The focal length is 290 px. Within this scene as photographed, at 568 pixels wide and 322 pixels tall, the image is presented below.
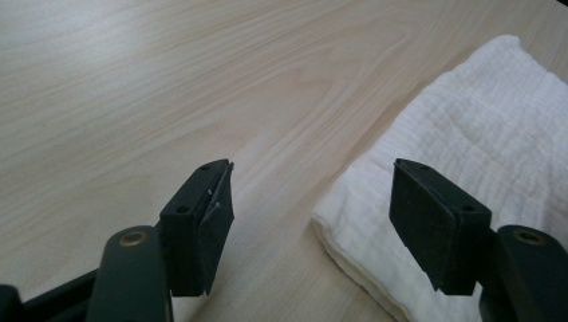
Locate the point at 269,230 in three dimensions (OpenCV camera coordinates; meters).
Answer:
(-0.007, 0.033, 0.139)

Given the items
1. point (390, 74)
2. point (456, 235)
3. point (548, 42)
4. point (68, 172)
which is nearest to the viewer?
point (456, 235)

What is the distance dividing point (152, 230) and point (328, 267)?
0.298 ft

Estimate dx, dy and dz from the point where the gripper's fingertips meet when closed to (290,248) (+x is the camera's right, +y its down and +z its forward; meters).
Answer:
(-0.007, 0.034, 0.023)

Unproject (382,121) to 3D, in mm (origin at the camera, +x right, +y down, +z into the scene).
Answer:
(66, -27, 196)

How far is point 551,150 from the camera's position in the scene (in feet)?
0.70

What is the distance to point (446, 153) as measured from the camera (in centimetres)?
18.9

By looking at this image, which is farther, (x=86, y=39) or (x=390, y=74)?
(x=390, y=74)

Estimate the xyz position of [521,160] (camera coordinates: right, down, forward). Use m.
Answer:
(0.170, -0.001, 0.206)

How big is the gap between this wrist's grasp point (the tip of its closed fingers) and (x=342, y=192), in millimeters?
42

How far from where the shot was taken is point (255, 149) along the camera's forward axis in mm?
161

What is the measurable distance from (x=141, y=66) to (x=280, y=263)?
0.14 metres

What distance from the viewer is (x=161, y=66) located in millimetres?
177

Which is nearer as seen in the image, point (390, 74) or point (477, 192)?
point (477, 192)

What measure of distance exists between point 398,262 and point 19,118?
197 millimetres

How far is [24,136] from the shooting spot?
13.5cm

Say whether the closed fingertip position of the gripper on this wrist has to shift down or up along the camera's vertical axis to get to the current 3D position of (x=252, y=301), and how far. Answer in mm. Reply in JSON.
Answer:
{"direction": "down", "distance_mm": 51}

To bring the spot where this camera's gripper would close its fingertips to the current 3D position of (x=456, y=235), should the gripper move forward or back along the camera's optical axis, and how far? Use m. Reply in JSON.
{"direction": "back", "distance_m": 0.045}

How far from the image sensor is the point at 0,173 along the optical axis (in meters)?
0.12

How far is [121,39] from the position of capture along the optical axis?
0.593 ft

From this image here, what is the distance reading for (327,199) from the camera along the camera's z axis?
0.14 meters

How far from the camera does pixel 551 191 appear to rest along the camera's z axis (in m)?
0.20

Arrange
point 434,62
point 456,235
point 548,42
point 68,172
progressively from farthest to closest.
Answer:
point 548,42 > point 434,62 > point 68,172 > point 456,235

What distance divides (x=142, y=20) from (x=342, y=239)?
7.41 inches

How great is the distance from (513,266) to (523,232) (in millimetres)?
14

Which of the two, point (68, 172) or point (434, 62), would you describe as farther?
point (434, 62)

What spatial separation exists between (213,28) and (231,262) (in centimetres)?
16.2
